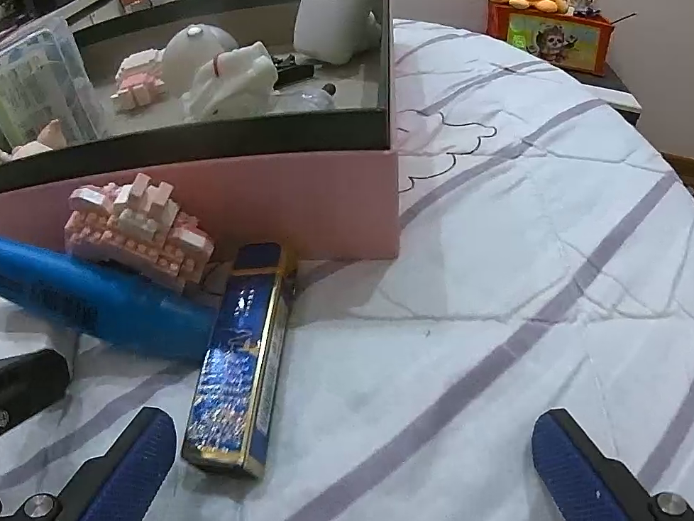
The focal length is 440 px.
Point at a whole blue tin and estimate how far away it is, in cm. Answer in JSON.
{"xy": [240, 365], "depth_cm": 12.2}
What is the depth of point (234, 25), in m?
0.292
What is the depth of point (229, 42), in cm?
19.2
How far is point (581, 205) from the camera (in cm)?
16.9
